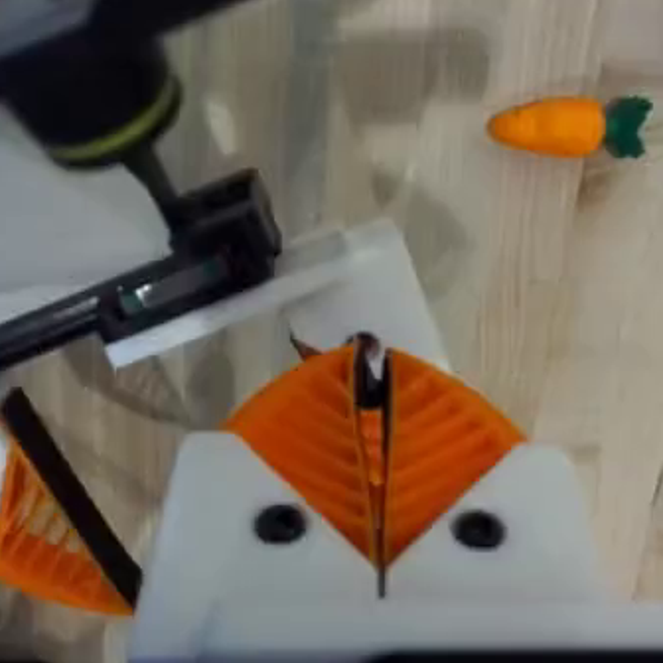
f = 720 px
Width of the carrot at (x=553, y=127) please.
28mm.
how long is the carrot at (x=553, y=127) actually, not in the image
73mm.
